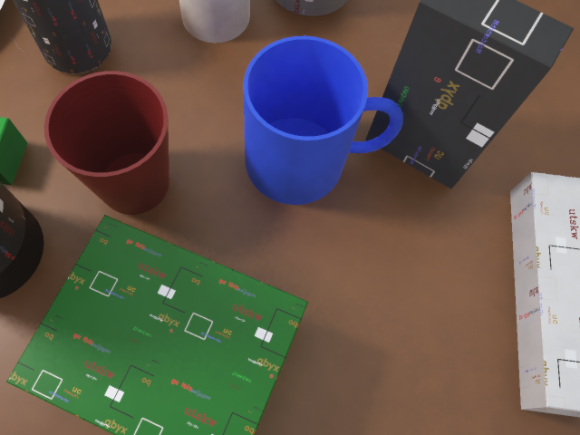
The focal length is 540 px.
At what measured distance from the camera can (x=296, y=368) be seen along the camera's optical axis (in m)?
0.419

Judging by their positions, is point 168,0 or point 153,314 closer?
point 153,314

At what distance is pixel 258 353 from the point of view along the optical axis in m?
0.349

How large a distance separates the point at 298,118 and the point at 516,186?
19.9 cm

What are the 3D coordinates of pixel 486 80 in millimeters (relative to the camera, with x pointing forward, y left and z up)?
(363, -129, 90)

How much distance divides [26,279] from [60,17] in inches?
8.54

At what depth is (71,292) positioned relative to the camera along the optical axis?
35.5 cm

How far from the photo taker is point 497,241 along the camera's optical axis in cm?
47.1

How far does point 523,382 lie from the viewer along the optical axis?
0.421m

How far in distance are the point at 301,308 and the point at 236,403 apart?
7.4 cm

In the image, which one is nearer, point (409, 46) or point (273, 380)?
point (273, 380)

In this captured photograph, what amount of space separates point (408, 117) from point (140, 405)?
0.293 meters

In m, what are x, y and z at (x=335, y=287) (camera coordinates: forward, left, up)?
(0.445, -0.037, -0.058)

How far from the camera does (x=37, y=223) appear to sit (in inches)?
17.37

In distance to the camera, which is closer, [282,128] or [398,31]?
[282,128]

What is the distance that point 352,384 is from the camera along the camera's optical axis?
41.7cm

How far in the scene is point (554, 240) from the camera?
431mm
